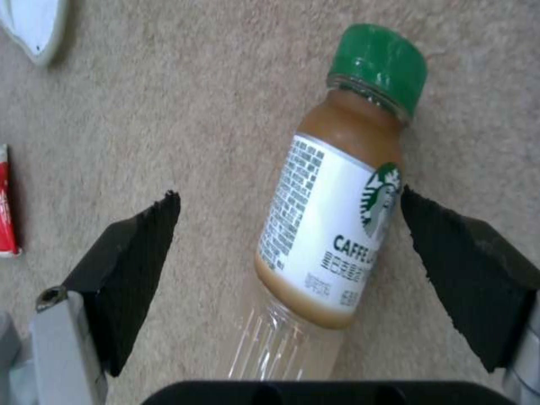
The distance between the camera and pixel [391, 225] comes out to 0.143 meters.
The camera is separated from pixel [355, 240] by 0.109 meters.
The straight-line distance between pixel [525, 288] and pixel [451, 43] is 0.102 meters.
Comparing pixel [464, 103] and pixel [392, 96], the more distant object is pixel [464, 103].
The depth of pixel [525, 288] is 0.069 meters.
